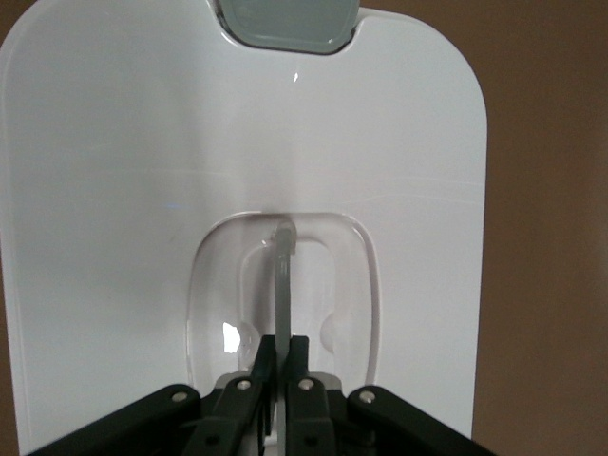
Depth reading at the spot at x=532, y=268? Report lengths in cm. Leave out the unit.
42
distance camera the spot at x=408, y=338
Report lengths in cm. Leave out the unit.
20
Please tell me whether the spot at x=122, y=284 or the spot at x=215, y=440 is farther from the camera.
spot at x=122, y=284
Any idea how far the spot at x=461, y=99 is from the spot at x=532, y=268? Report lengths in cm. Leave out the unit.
30
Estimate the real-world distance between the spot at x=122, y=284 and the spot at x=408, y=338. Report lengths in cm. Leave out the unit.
15
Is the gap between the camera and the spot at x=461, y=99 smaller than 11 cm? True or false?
false
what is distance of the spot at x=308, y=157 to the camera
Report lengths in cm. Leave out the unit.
18
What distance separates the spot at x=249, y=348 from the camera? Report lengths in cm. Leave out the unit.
18
